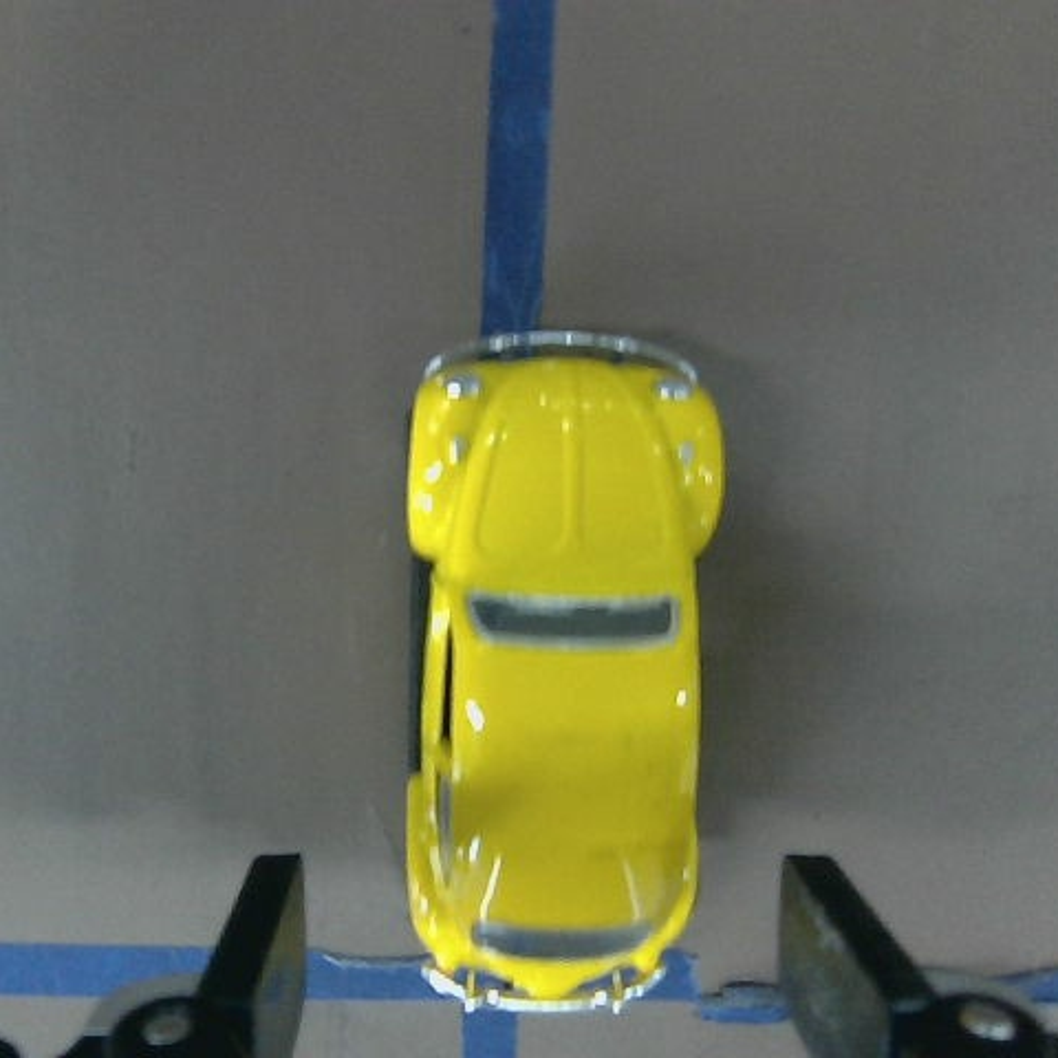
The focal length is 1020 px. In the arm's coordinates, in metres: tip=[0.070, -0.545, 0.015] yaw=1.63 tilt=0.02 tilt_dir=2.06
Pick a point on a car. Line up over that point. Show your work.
Car: at (563, 684)
Where the gripper would land: (539, 899)
Error right in the picture ≈ 0.002 m
Error up in the picture ≈ 0.039 m
Picture right, in the arm's axes = (cos(yaw), sin(yaw)) = (cos(1.63), sin(1.63)) = (-0.059, 0.998)
Picture up, in the arm's axes = (-sin(yaw), cos(yaw)) = (-0.998, -0.059)
Move = error right × picture right + error up × picture up = 0.002 × (-0.059, 0.998) + 0.039 × (-0.998, -0.059) = (-0.039, 0.000) m
New position = tip + move = (0.070, -0.545) + (-0.039, 0.000) = (0.031, -0.545) m
Length of the move = √((-0.039)² + 0.000²) = 0.039 m
Lined up before moving (within 0.02 m)? 0.039 ≥ 0.02, so no
